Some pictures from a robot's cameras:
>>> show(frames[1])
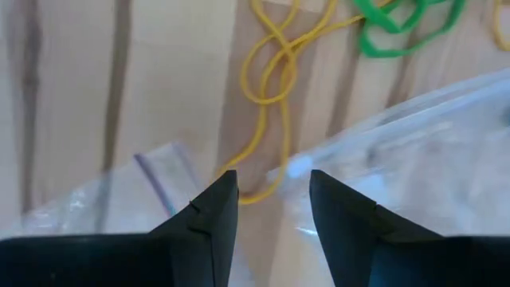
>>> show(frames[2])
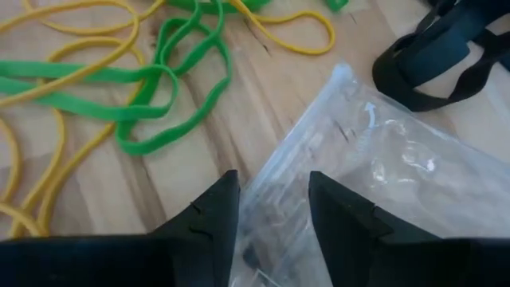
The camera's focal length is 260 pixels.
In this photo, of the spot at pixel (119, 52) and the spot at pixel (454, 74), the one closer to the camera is the spot at pixel (119, 52).
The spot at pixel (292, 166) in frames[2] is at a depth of twelve centimetres.
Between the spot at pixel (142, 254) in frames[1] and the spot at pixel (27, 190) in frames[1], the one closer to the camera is the spot at pixel (142, 254) in frames[1].
